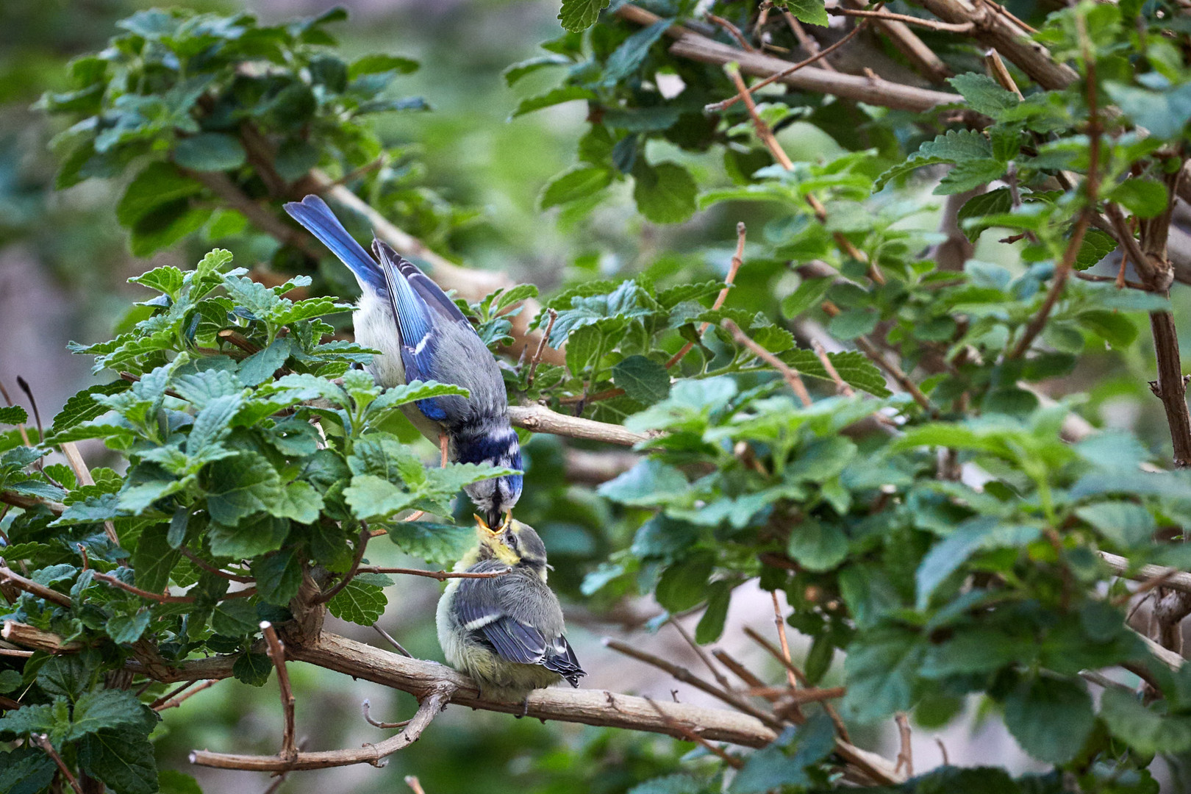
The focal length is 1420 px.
[request] Distance of the thick woody branch located at [472, 699] from the lens?
[reply] 528 mm.
[request] Planning a pinch grasp on the thin twig located at [338, 755]: how wide is it?
[reply] 5 mm.
[request] I'm trying to figure out if the thin twig located at [338, 755] or the green leaf located at [966, 549] is closer to the camera. Which?
[reply] The green leaf.
